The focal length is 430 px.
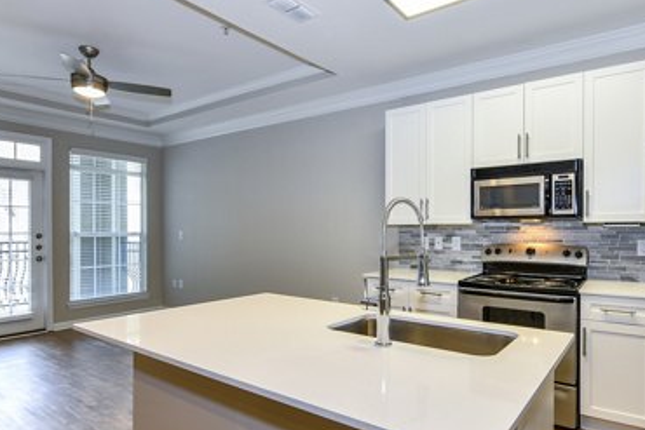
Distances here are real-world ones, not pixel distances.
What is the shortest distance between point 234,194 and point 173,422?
408 centimetres

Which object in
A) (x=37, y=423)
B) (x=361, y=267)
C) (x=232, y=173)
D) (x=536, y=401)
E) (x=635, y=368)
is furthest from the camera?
(x=232, y=173)

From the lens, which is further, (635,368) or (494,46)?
(494,46)

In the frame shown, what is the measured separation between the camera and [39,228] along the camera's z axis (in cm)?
538

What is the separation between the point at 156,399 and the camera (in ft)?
6.21

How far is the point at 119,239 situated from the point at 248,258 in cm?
207

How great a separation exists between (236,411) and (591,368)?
2265mm

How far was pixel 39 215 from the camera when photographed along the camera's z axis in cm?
539

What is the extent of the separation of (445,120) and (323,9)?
130 cm

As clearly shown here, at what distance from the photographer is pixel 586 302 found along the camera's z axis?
2.62m

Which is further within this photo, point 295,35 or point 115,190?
point 115,190

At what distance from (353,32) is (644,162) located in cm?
209

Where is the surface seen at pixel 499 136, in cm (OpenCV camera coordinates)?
(133, -58, 320)

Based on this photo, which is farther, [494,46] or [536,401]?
[494,46]

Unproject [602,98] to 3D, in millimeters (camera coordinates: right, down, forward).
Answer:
(1840, -759, 2796)

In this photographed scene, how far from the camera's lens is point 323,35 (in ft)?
10.4

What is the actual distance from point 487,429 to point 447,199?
2.73 m

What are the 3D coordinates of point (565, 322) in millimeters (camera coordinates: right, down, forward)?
(1533, 684, 2620)

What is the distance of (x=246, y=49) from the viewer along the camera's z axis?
146 inches

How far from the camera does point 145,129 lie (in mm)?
6294

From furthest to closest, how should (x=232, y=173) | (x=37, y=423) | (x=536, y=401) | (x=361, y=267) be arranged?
(x=232, y=173)
(x=361, y=267)
(x=37, y=423)
(x=536, y=401)

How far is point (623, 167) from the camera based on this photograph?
273 cm

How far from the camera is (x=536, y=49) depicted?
329 cm
